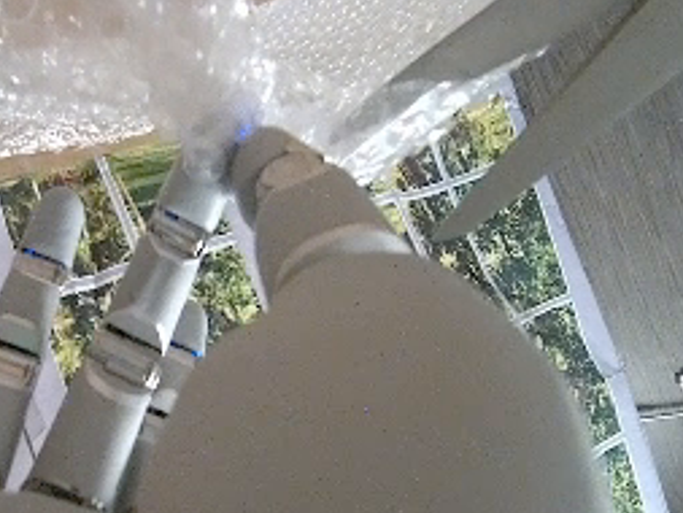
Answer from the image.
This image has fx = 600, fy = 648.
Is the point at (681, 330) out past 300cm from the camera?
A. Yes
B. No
B.

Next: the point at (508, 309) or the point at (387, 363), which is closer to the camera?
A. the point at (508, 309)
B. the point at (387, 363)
B.

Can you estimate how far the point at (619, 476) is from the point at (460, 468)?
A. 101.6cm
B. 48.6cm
A.

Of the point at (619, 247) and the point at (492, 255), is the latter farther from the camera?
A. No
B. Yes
A.

